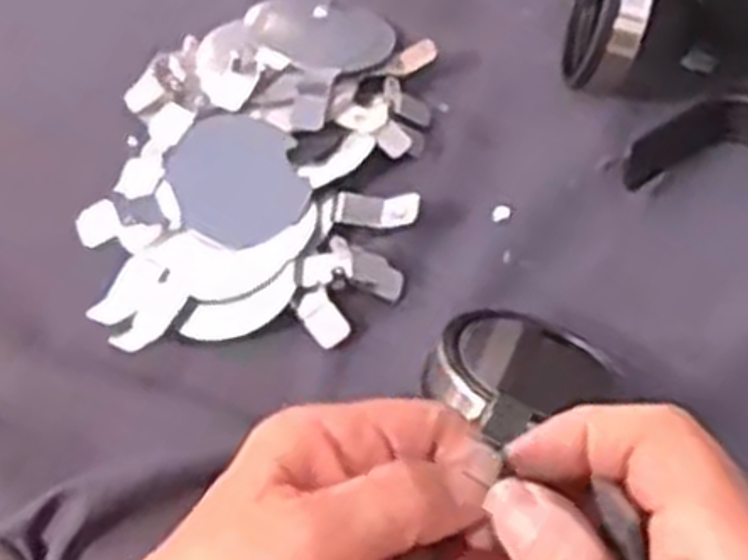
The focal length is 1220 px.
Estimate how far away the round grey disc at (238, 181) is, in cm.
48.0
